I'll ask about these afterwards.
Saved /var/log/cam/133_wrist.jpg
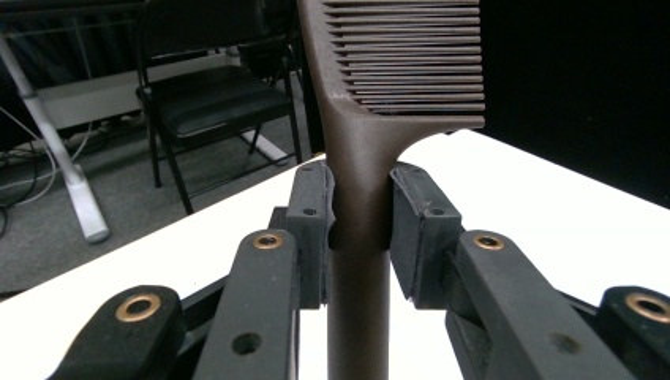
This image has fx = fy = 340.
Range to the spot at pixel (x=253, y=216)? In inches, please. 14.2 inches.
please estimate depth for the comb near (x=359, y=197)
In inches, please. 3.9 inches.
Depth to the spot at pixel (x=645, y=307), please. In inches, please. 2.4 inches.
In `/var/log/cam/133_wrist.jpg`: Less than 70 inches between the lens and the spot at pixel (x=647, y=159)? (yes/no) Yes.
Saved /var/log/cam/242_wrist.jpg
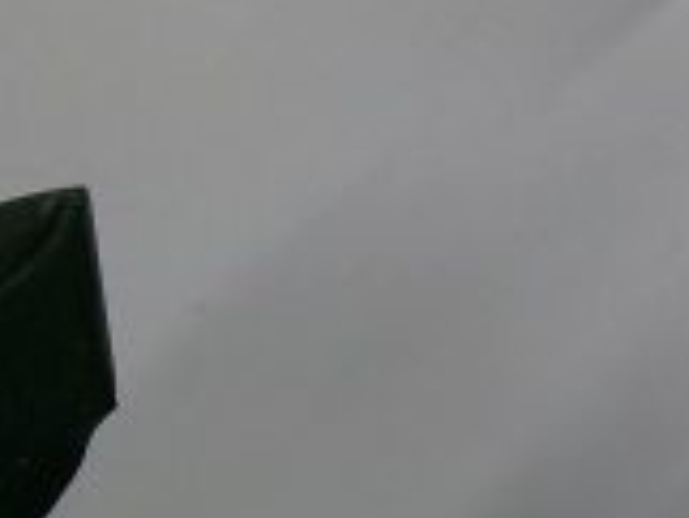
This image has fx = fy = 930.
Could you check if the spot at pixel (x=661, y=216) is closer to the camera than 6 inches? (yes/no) No.
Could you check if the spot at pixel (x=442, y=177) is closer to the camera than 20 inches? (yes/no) Yes.
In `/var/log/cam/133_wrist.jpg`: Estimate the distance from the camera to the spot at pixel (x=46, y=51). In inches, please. 52.8 inches.
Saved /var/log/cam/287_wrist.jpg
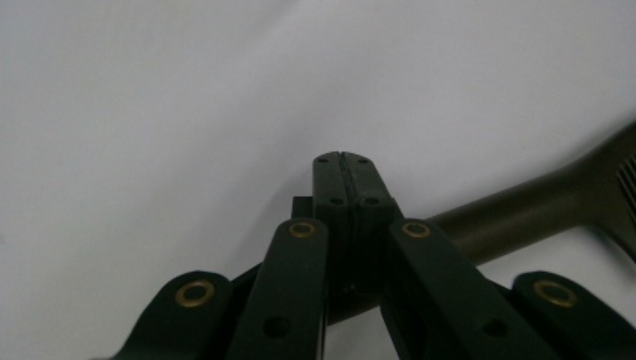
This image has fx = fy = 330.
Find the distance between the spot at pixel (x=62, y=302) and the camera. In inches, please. 4.2 inches.
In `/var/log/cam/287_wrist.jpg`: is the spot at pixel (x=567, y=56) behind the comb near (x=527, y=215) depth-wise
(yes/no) Yes.
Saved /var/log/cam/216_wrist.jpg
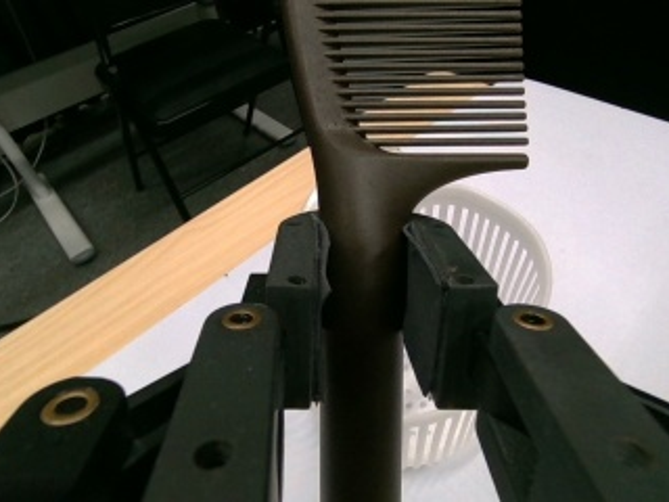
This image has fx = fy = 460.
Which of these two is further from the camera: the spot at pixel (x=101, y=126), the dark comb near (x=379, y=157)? The spot at pixel (x=101, y=126).
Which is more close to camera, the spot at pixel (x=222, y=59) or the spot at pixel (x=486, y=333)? The spot at pixel (x=486, y=333).
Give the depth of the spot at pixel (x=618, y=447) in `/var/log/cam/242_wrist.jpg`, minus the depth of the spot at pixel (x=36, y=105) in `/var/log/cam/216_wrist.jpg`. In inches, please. -45.7 inches.
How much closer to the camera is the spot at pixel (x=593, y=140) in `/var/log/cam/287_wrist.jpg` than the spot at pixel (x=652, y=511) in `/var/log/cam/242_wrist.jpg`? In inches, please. 2.5 inches.
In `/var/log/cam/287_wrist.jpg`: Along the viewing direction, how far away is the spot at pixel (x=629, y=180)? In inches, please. 3.9 inches.
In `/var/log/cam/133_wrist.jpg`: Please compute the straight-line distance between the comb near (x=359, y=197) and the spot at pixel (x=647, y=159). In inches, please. 35.9 inches.
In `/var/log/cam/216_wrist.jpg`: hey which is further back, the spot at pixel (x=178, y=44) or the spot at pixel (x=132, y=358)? The spot at pixel (x=178, y=44).
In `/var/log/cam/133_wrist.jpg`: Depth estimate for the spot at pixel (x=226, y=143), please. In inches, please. 65.9 inches.
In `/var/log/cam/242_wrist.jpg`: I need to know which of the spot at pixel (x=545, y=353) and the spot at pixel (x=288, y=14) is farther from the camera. The spot at pixel (x=288, y=14).
